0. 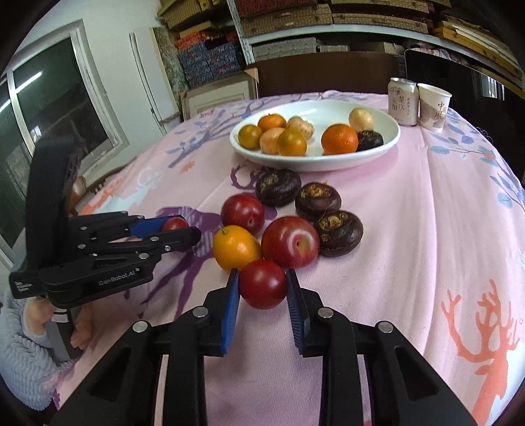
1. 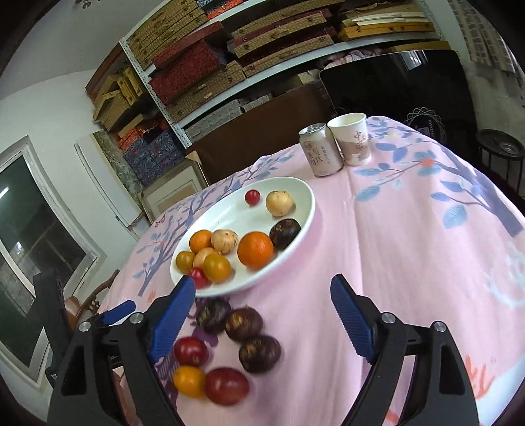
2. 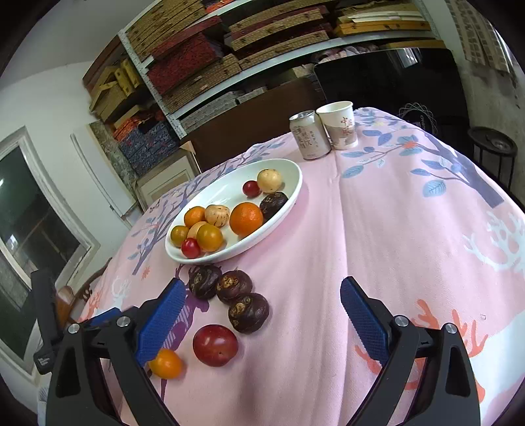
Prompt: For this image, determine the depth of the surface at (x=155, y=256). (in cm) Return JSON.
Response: {"value_cm": 38}

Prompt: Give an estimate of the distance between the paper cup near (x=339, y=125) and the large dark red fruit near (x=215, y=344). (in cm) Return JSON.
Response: {"value_cm": 37}

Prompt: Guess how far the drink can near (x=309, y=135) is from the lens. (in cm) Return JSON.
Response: {"value_cm": 35}

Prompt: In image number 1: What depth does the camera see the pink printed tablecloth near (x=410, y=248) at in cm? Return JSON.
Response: {"value_cm": 16}

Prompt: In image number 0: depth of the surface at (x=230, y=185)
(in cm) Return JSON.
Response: {"value_cm": 25}

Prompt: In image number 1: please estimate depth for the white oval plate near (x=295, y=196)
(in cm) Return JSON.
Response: {"value_cm": 32}

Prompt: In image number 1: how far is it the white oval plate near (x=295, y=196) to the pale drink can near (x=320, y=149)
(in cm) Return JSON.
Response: {"value_cm": 10}

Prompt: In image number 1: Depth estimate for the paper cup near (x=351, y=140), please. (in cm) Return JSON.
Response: {"value_cm": 30}

